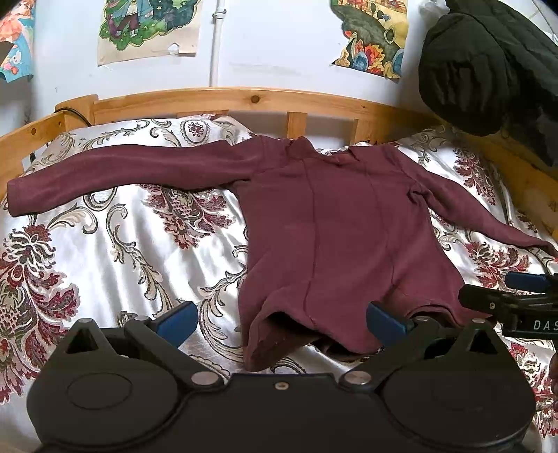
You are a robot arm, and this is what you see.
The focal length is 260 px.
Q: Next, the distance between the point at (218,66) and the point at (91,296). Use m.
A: Close to 0.579 meters.
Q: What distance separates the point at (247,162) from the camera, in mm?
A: 486 millimeters from the camera.
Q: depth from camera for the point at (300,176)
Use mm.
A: About 496 millimeters from the camera.
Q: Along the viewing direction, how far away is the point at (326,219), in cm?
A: It's about 41.5 centimeters away.
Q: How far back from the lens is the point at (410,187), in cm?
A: That's 47.9 centimeters.
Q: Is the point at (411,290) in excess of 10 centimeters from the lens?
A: yes
